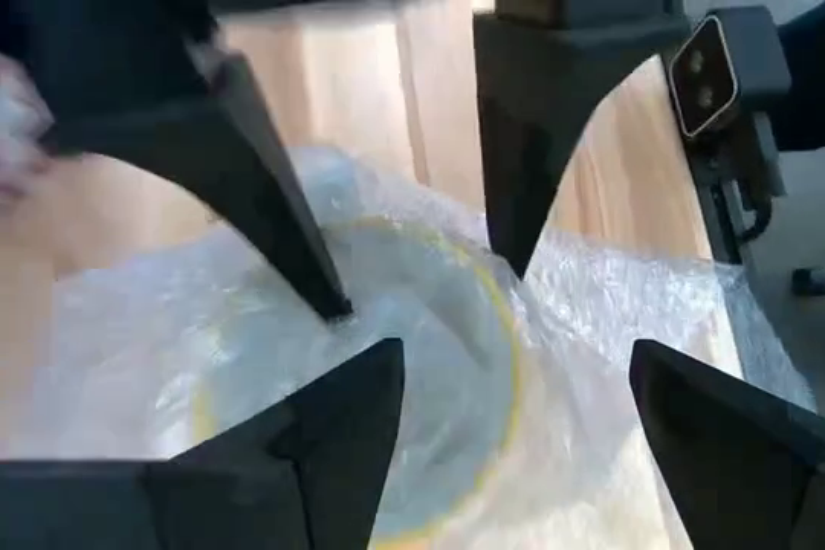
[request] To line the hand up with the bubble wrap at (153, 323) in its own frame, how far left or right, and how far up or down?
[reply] 16.8 cm to the left, 4.6 cm down
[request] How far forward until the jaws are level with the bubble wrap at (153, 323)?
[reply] 12.0 cm
